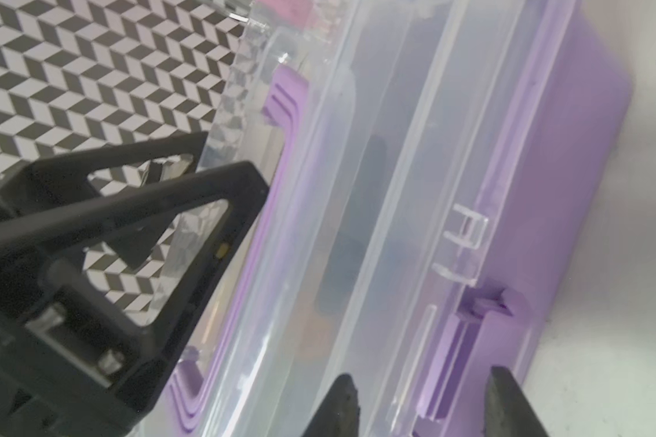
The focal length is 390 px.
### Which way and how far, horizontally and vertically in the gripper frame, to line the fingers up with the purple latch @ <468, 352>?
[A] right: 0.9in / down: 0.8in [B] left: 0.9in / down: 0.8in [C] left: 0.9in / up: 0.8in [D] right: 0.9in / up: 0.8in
[A]

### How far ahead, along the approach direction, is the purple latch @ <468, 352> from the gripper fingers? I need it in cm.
2.6cm.

